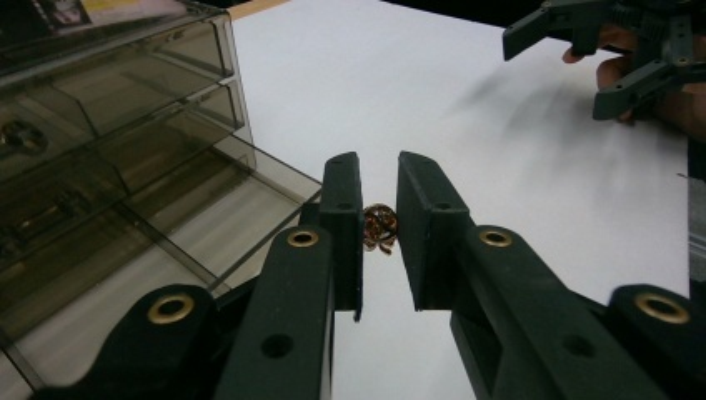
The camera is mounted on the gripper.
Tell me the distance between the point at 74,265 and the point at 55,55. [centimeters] 9.8
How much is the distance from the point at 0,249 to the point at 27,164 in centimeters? 3.6
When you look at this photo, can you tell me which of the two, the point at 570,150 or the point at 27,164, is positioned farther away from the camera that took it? point at 570,150
